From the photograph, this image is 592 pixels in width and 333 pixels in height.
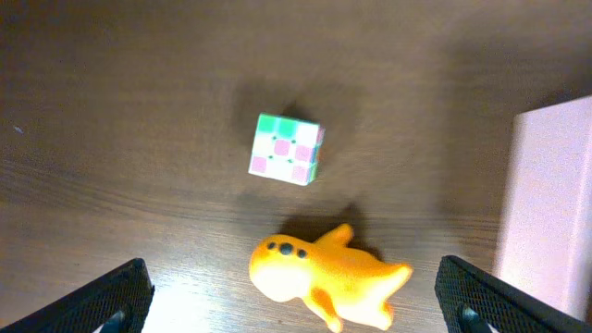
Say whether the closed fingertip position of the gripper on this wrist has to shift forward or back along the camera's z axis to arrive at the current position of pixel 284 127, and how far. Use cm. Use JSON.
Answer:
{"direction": "forward", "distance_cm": 18.0}

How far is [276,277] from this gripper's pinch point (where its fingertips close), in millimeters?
192

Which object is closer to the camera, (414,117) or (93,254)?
(414,117)

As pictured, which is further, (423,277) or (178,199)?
(178,199)

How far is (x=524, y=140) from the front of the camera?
28.1cm

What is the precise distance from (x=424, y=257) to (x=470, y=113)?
0.153 meters

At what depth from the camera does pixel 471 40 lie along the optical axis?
0.294 meters

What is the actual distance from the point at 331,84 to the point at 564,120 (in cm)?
19.9

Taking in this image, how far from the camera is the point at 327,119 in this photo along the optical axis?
0.324 m

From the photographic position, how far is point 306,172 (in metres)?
0.273

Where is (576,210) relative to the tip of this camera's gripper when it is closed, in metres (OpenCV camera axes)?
(0.182, -0.006, 0.097)

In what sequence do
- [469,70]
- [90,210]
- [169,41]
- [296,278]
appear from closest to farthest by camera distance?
[296,278] < [469,70] < [169,41] < [90,210]

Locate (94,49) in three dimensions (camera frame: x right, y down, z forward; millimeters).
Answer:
(-259, -151, 380)

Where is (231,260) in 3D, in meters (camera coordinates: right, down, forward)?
(-0.077, 0.109, 0.351)

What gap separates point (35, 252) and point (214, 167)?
29.3 cm

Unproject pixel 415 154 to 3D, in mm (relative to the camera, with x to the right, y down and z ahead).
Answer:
(121, -14, 308)

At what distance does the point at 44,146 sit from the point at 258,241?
0.321 metres

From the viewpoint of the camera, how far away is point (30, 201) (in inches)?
16.04

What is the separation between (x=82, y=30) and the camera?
0.383m

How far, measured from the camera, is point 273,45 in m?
0.334

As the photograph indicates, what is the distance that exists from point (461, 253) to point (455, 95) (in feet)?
0.523

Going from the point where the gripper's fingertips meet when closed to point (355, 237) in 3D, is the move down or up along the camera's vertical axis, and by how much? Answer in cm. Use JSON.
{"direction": "down", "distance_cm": 4.1}

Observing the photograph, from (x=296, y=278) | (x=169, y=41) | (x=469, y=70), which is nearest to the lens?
(x=296, y=278)

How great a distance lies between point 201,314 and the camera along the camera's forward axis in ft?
1.186

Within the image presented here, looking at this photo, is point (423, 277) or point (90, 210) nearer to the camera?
point (423, 277)

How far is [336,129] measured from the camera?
0.323 m

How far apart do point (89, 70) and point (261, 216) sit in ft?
0.960
